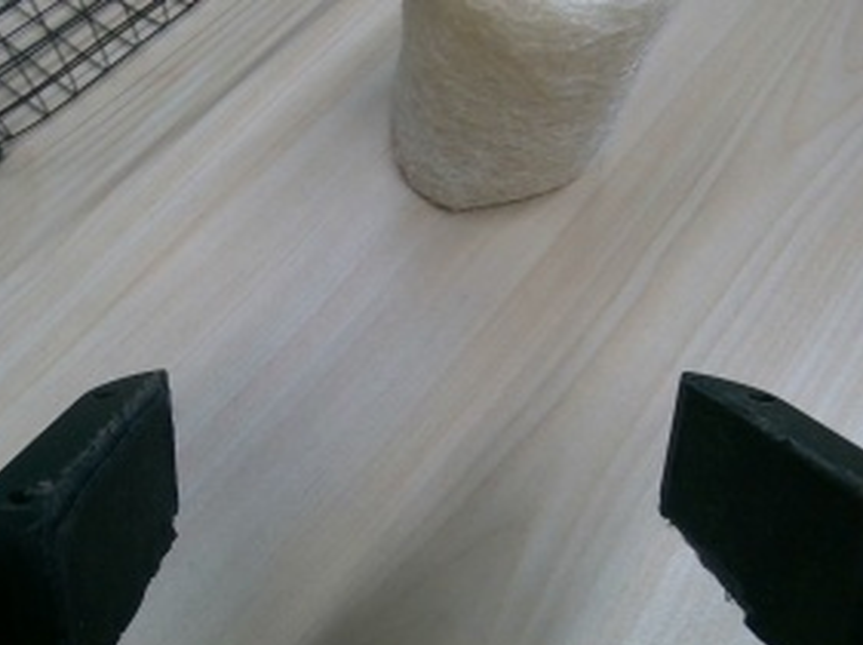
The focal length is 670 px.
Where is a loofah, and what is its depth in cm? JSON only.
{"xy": [517, 69], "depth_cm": 14.2}
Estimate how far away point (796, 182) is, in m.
0.19
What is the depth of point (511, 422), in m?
0.17
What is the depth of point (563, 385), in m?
0.17
